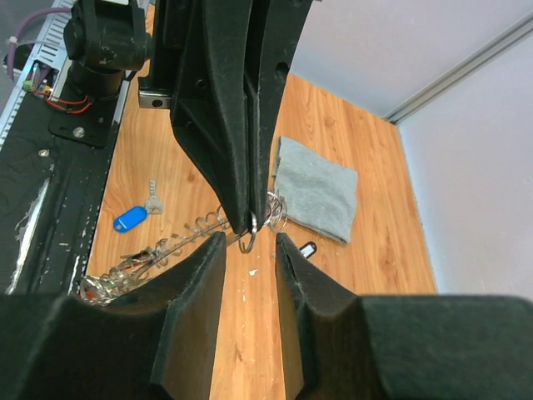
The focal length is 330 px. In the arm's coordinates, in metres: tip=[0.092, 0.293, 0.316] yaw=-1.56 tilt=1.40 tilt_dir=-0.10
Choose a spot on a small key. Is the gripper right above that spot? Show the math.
Small key: at (154, 206)
Spot straight below the gripper: (115, 320)
Gap right in the image ≈ 0.020 m
Gap up in the image ≈ 0.152 m
Image right, in the arm's axes = (cos(yaw), sin(yaw)) = (cos(-1.56), sin(-1.56)) = (0.011, -1.000)
Image up, in the arm's axes = (-sin(yaw), cos(yaw)) = (1.000, 0.011)
Move = gap right * image right + gap up * image up = 0.020 * (0.011, -1.000) + 0.152 * (1.000, 0.011) = (0.152, -0.018) m
Target = tip + move = (0.092, 0.293) + (0.152, -0.018) = (0.244, 0.275) m
Length of the move = sqrt(0.152^2 + (-0.018)^2) = 0.153 m
Lined up (within 0.02 m)? 0.153 >= 0.02, so no
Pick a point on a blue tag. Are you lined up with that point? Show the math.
Blue tag: at (137, 214)
Spot straight below the gripper: (115, 320)
Gap right in the image ≈ -0.001 m
Gap up in the image ≈ 0.132 m
Image right, in the arm's axes = (cos(yaw), sin(yaw)) = (cos(-1.56), sin(-1.56)) = (0.011, -1.000)
Image up, in the arm's axes = (-sin(yaw), cos(yaw)) = (1.000, 0.011)
Move = gap right * image right + gap up * image up = -0.001 * (0.011, -1.000) + 0.132 * (1.000, 0.011) = (0.132, 0.002) m
Target = tip + move = (0.092, 0.293) + (0.132, 0.002) = (0.224, 0.295) m
Length of the move = sqrt(0.132^2 + 0.002^2) = 0.132 m
Lined up (within 0.02 m)? 0.132 >= 0.02, so no
